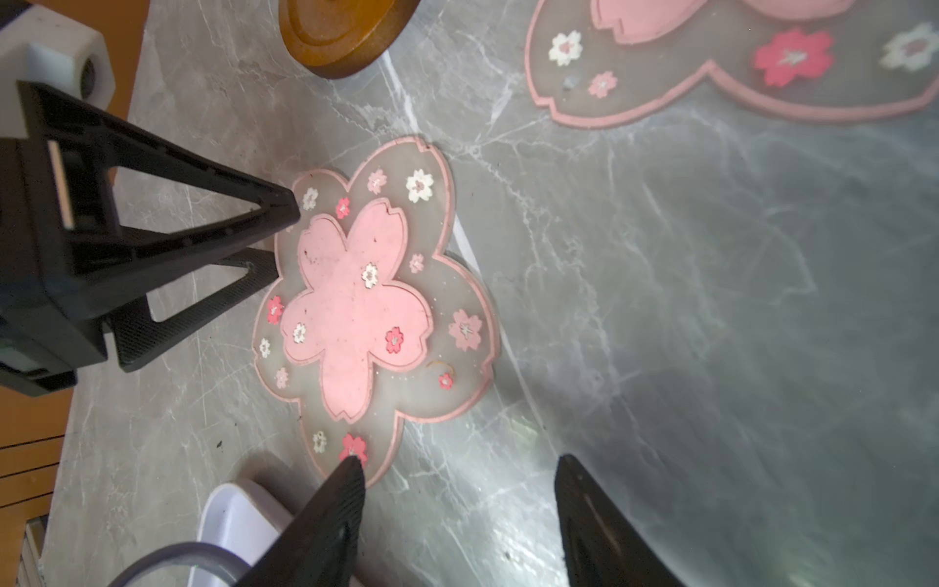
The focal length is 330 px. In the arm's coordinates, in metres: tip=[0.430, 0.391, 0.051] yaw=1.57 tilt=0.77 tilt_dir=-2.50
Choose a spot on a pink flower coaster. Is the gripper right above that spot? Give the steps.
Pink flower coaster: at (379, 347)
Spot straight below the gripper: (497, 440)
Gap right in the picture ≈ -0.057 m
Gap up in the picture ≈ 0.030 m
Picture right, in the arm's axes = (cos(yaw), sin(yaw)) = (cos(1.57), sin(1.57)) = (0.001, 1.000)
Picture up, in the arm's axes = (-sin(yaw), cos(yaw)) = (-1.000, 0.001)
Move = gap right × picture right + gap up × picture up = -0.057 × (0.001, 1.000) + 0.030 × (-1.000, 0.001) = (-0.030, -0.057) m
New position = tip + move = (0.430, 0.391) + (-0.030, -0.057) = (0.400, 0.334) m
Distance to move = √((-0.030)² + (-0.057)²) = 0.064 m
Lined up (within 0.02 m)? 0.064 ≥ 0.02, so no
